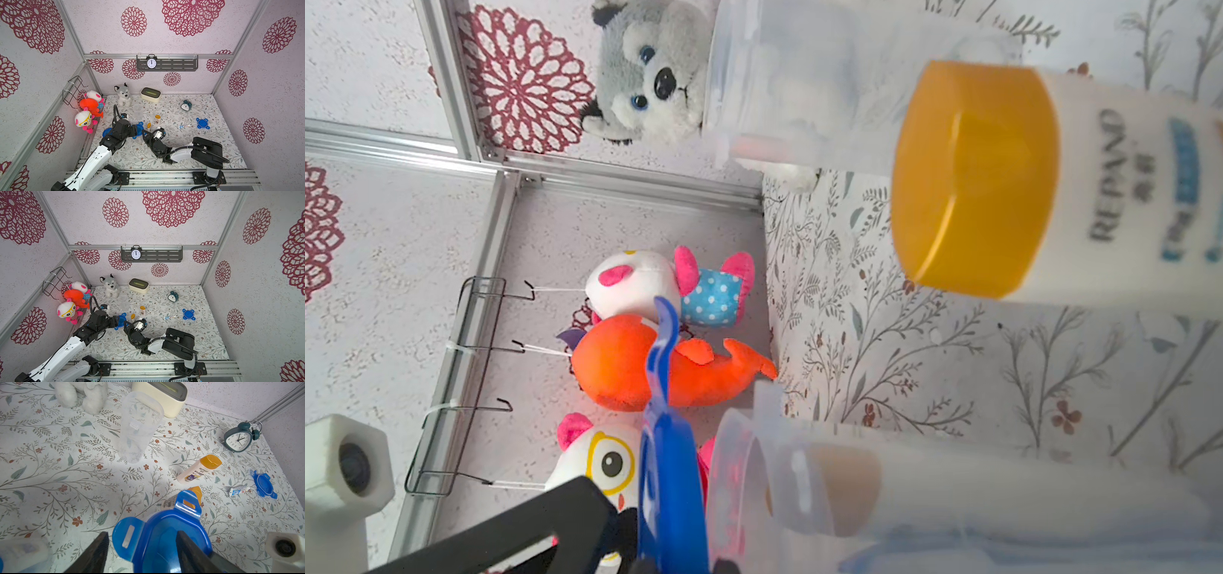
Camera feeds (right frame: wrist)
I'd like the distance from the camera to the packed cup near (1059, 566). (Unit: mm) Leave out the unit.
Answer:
128
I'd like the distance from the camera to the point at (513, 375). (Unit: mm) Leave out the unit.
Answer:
546
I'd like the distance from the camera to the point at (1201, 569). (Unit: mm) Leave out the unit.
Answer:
136
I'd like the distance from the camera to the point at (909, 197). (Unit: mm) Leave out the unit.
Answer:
107
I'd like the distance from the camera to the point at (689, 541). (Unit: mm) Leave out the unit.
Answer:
90
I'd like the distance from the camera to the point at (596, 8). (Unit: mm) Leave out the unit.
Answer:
414
